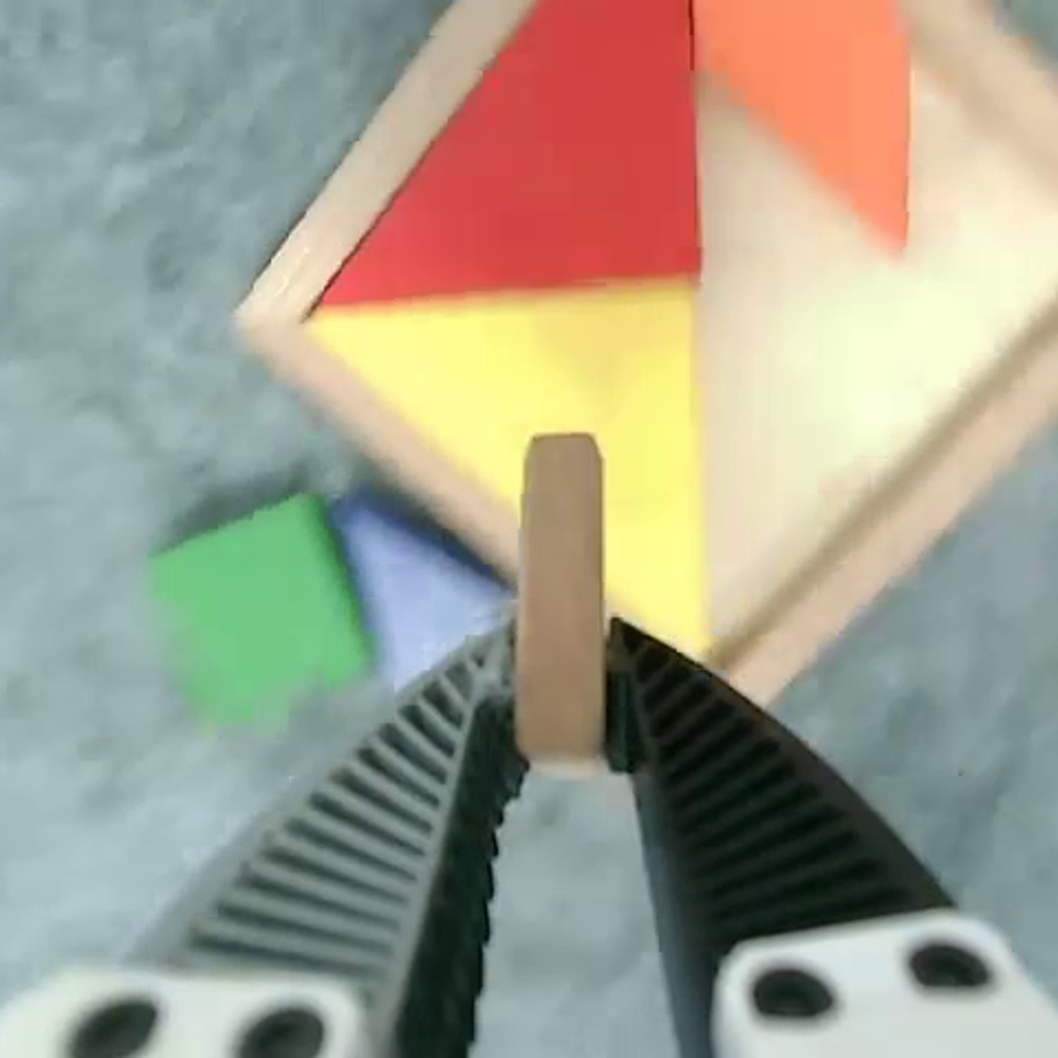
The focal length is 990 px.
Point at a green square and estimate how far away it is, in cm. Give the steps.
Position in the image: (256, 596)
Opposite edges: (176, 646), (348, 585)
Size in the image = √((348 - 176)² + (646 - 585)²) = 182 px
Real size ≈ 3.5 cm
Depth = focal length · real size / size in the image = 990 · 3.5 / 182 = 19.0 cm
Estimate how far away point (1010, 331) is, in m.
0.179
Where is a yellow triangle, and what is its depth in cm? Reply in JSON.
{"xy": [488, 373], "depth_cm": 17.7}
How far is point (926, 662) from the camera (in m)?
0.198
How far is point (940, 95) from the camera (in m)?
0.170
